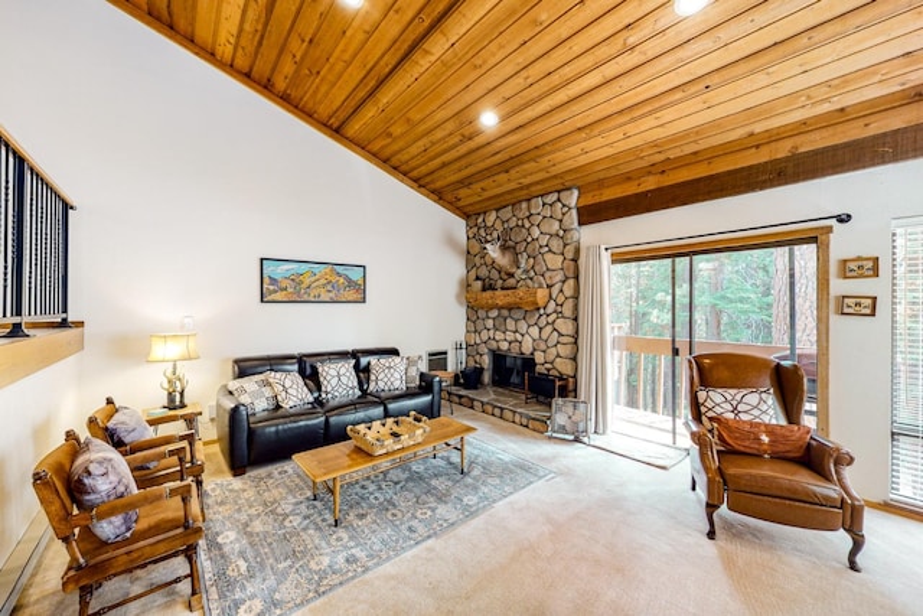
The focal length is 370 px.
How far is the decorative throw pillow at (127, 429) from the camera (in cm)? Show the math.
Edge pixels: (106, 430), (153, 430)
Actual size ≈ 30.0 cm
Apparent size = 153 - 106 = 47 px
Depth = focal length × actual size / apparent size = 370 × 30.0 / 47 = 236.2 cm
